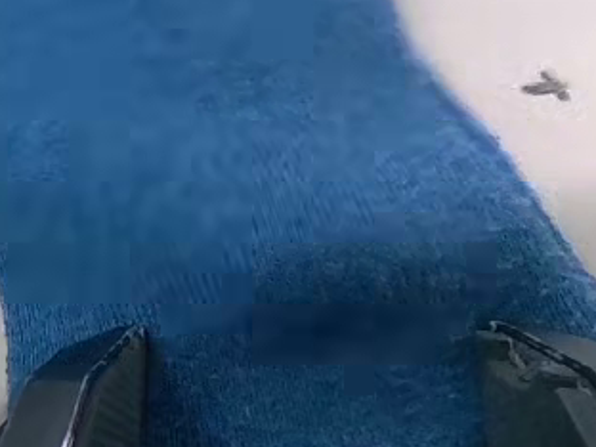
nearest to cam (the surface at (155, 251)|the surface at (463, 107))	The surface at (155, 251)
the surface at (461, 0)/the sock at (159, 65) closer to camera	The sock at (159, 65)
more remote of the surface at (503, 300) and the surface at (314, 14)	The surface at (314, 14)
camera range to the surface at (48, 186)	4.4 in
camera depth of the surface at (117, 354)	3.4 in
